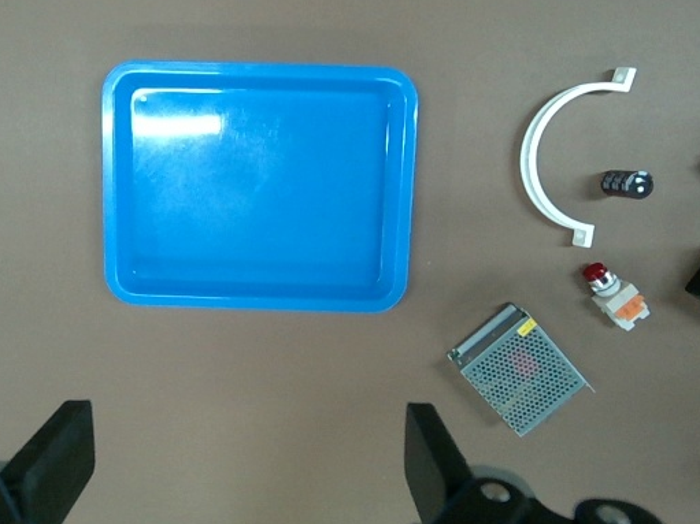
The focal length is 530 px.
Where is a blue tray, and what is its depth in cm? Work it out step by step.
Pixel: (258, 178)
Endpoints: (104, 181), (411, 190)
Size in the image = sqrt((411 - 104)**2 + (190 - 181)**2) = 307 px
Real size ~ 33.1 cm
Depth = focal length * real size / size in the image = 530 * 33.1 / 307 = 57.1 cm
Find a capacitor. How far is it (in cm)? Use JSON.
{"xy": [617, 184], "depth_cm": 57.0}
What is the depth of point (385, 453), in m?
0.642
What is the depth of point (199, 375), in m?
0.628
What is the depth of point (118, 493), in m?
0.649
